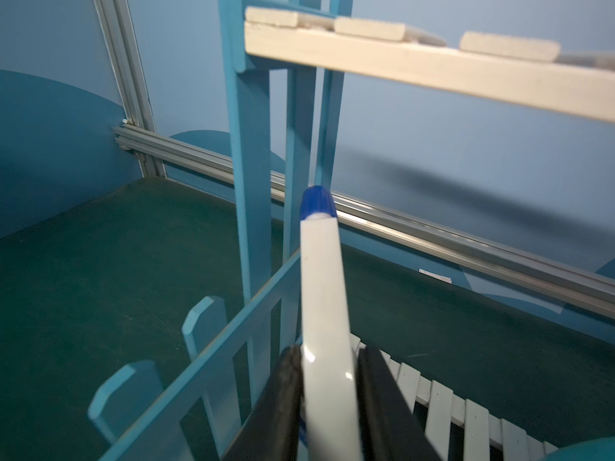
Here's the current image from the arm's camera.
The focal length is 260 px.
- what's the gap in depth from the spot at <344, 25> to the spot at <102, 25>
Options: 55 inches | 29 inches | 16 inches
- 16 inches
- please estimate depth for the spot at <182, 18>
Options: 11 inches | 16 inches | 5 inches | 7 inches
- 16 inches
- Along the viewing direction, how far away is the spot at <603, 322>?
Options: 20 inches | 13 inches | 8 inches
- 13 inches
